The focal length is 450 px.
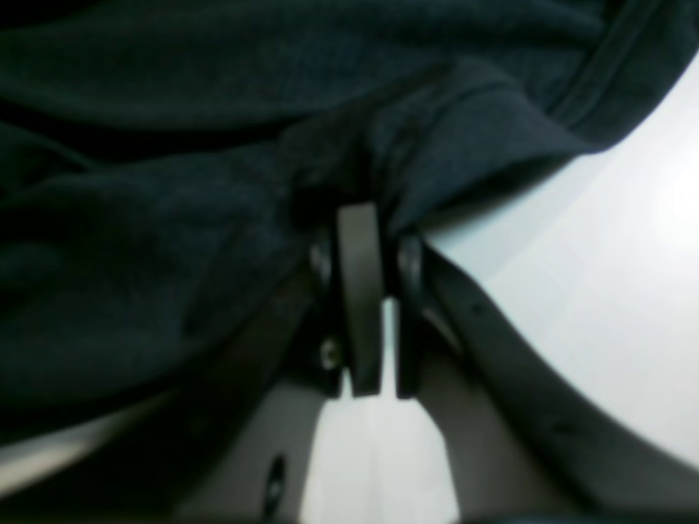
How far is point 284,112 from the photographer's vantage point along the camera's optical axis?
14.9 cm

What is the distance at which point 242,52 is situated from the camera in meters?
0.152

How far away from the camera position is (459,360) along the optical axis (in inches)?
2.78

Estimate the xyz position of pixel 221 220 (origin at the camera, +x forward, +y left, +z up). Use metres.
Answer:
(0.144, 0.040, 0.013)

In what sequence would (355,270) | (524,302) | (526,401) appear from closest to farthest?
1. (526,401)
2. (355,270)
3. (524,302)

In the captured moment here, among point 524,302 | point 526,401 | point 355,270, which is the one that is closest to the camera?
point 526,401

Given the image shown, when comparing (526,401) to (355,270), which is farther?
(355,270)

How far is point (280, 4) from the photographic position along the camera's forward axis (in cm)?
14.8

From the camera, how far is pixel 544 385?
6.1cm

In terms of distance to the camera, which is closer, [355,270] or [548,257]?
[355,270]

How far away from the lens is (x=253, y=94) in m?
0.152

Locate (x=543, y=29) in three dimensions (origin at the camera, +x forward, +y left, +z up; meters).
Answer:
(0.141, -0.062, 0.074)

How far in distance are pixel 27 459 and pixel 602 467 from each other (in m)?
0.169

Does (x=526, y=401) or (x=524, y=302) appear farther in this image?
(x=524, y=302)

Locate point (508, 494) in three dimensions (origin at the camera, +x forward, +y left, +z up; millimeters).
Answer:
(59, -22, -32)

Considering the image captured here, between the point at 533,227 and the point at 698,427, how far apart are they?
78 millimetres

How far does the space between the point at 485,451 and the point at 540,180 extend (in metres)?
0.104

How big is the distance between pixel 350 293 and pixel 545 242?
0.250 feet

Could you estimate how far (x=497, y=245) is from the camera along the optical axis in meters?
0.142

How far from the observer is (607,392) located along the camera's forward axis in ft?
0.430

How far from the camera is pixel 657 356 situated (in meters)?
0.131

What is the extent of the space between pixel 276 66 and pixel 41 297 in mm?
107

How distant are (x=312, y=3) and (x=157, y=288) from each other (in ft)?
0.337
